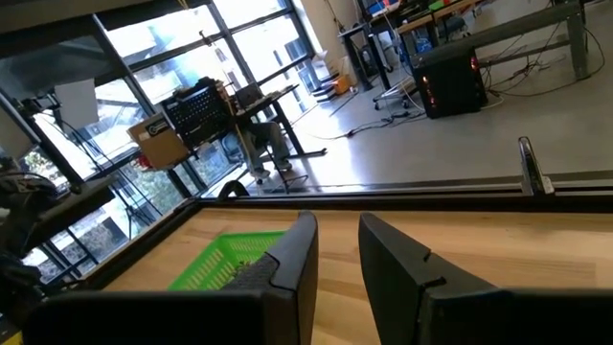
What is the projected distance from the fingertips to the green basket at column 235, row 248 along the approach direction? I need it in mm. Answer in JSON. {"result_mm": 288}
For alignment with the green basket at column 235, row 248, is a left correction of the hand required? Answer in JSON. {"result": true}
